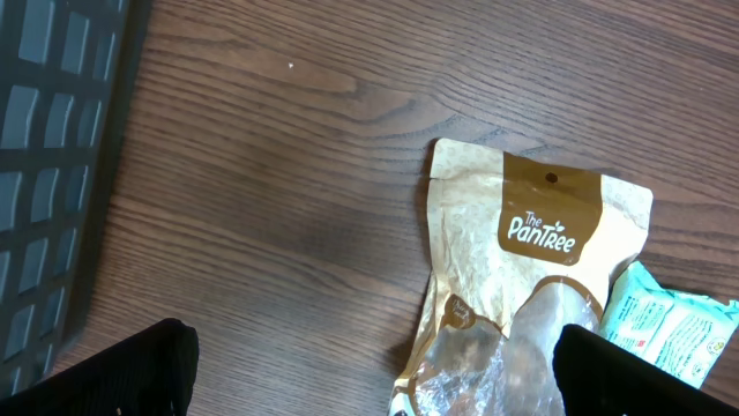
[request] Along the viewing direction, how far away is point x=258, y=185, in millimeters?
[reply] 254 millimeters
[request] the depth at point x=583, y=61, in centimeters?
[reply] 24.1 centimeters
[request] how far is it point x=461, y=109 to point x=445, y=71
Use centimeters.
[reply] 2.7 centimeters
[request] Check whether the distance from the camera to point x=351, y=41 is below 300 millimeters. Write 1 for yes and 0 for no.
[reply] 1
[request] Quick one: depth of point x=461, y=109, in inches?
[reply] 9.7 inches
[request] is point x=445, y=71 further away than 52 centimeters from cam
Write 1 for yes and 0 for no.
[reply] 0
